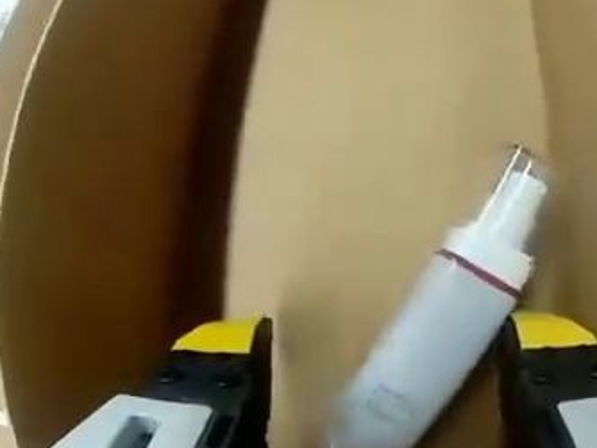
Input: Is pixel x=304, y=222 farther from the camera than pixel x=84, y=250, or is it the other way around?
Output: pixel x=304, y=222
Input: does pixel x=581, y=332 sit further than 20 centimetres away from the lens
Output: no
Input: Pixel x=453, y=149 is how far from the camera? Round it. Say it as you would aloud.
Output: thirteen centimetres
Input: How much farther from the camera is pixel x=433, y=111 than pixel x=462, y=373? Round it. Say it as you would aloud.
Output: four centimetres
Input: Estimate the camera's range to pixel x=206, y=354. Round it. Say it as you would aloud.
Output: ten centimetres
